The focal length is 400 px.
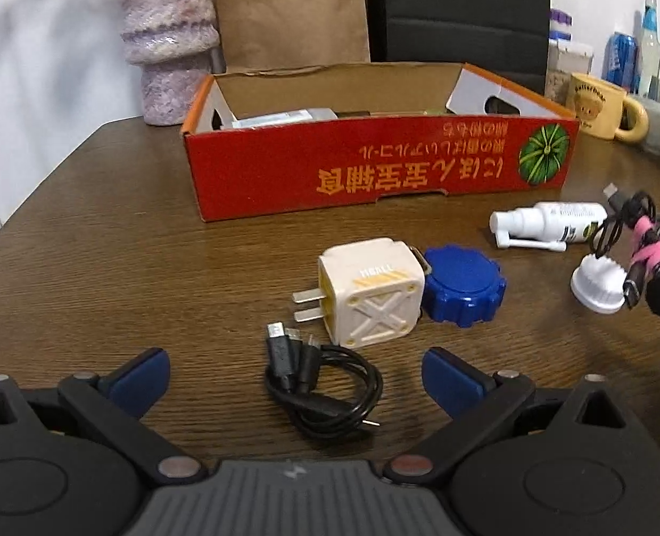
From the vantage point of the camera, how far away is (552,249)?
25.0 cm

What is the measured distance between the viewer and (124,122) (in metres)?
0.528

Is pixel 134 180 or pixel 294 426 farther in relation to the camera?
pixel 134 180

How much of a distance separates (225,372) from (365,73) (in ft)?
1.320

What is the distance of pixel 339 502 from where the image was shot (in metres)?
0.052

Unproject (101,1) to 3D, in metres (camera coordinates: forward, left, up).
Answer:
(0.441, 0.349, 0.417)

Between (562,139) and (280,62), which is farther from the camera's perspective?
(280,62)

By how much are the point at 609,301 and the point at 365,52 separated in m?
0.447

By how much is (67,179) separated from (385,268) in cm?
38.7

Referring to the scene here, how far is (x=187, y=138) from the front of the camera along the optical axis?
239 millimetres

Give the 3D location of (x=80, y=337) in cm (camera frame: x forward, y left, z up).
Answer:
(19.4, 14.2, -4.1)

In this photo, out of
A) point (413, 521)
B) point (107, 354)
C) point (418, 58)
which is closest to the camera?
point (413, 521)

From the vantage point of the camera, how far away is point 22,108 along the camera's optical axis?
0.516m

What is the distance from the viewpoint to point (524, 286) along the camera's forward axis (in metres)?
0.225

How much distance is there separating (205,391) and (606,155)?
0.521 meters

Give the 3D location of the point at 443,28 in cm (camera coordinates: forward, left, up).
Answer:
(44.1, -15.6, 31.2)

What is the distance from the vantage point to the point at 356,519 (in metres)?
0.049

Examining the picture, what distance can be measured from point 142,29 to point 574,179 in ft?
1.713

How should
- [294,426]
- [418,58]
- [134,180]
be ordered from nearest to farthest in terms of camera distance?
1. [294,426]
2. [134,180]
3. [418,58]

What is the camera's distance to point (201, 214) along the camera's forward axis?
279 mm

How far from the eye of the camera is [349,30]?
1.542 ft

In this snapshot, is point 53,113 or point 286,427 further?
point 53,113

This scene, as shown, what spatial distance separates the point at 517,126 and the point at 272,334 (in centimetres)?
24.7
